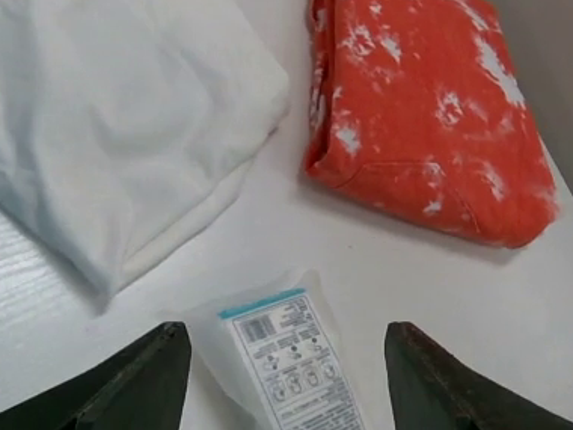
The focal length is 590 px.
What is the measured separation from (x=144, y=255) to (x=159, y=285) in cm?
2.1

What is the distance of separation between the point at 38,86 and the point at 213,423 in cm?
21.8

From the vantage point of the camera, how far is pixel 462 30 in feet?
1.774

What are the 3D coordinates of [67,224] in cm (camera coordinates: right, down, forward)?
(-11.9, 0.5, 32.6)

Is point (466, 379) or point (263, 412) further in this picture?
point (263, 412)

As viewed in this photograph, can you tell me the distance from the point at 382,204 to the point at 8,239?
0.845 feet

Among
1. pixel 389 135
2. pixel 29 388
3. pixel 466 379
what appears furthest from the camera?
pixel 389 135

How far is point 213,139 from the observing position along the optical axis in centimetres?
39.3

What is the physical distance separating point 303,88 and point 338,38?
49mm

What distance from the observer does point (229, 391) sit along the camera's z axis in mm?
331

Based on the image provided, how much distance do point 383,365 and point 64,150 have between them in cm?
25.7

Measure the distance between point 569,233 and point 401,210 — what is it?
0.821 ft

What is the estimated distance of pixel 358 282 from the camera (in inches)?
17.24

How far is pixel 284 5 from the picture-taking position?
0.509m

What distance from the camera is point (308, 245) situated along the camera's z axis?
428 mm

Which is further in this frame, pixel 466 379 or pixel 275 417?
pixel 275 417

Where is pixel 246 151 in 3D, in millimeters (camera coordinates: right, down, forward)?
(-27, -42, 405)

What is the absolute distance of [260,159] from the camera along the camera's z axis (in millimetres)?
437

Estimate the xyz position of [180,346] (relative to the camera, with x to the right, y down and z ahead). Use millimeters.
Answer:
(-26, 32, 142)

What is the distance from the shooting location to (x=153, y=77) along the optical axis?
1.260 ft

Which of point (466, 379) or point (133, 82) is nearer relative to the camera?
point (466, 379)

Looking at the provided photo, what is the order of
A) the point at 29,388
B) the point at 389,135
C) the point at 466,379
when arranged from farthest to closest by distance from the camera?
the point at 389,135 → the point at 29,388 → the point at 466,379

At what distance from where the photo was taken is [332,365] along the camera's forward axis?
35.2 centimetres
